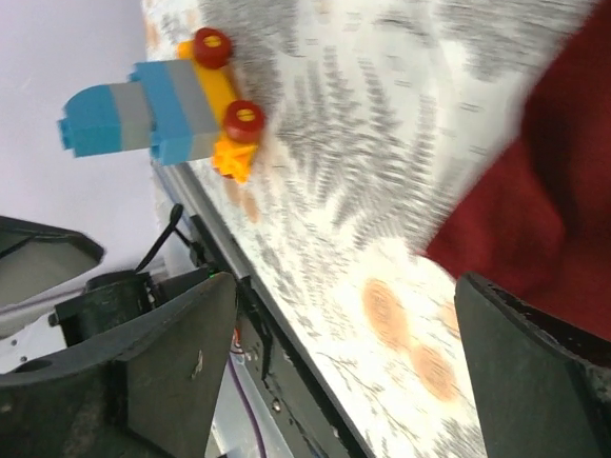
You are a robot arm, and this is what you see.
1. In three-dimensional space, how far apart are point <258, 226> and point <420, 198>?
Approximately 8.0 inches
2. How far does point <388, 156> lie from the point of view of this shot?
Approximately 8.1 inches
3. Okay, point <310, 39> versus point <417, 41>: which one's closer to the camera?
Point <417, 41>
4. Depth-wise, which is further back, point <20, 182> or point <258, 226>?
Point <20, 182>
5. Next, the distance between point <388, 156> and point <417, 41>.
Approximately 2.1 inches
